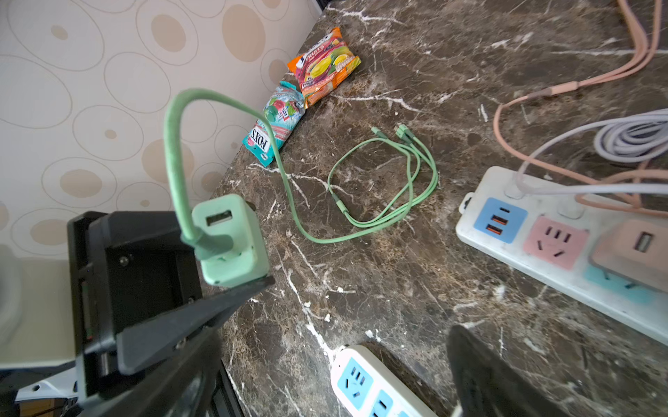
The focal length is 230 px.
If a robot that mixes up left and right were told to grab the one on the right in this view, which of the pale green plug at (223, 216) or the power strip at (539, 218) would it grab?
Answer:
the pale green plug
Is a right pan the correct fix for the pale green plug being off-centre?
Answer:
no
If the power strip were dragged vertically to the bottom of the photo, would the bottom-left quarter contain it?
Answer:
no
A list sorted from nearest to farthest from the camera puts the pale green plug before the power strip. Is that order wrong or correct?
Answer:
correct
